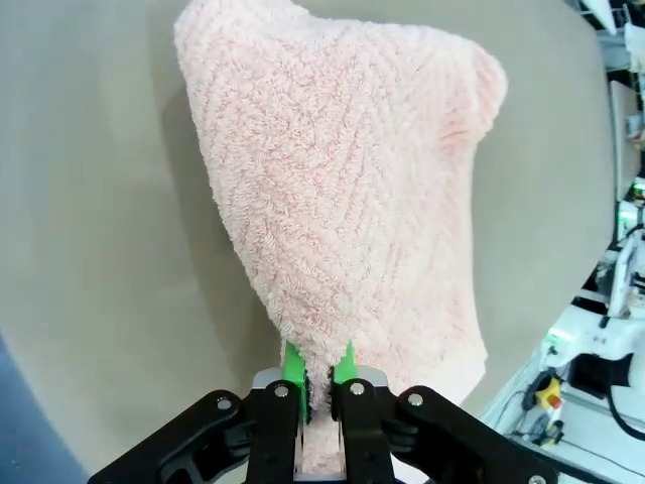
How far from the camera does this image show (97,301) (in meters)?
0.158

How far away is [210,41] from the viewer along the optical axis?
0.366ft

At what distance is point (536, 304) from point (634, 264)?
2.290 metres

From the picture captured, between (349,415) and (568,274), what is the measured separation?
641mm

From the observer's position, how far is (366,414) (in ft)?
0.309

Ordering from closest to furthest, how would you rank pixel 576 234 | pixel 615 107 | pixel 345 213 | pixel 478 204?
pixel 345 213 → pixel 478 204 → pixel 576 234 → pixel 615 107

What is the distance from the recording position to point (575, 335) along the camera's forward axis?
0.794 meters

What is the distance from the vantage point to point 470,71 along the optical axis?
17.6 cm

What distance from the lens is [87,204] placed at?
0.490ft

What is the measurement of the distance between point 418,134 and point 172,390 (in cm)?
19.4

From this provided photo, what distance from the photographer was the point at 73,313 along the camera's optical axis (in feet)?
0.497

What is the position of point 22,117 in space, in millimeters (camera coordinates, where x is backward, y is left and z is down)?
(-121, 140, -61)

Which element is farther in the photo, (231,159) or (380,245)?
(380,245)

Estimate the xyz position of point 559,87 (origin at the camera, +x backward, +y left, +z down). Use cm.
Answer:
(-44.8, -37.2, -25.1)

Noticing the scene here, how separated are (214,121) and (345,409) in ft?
0.333

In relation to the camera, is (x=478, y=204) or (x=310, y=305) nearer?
(x=310, y=305)

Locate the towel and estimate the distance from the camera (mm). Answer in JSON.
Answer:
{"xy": [348, 193], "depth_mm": 143}

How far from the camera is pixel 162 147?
0.167 metres
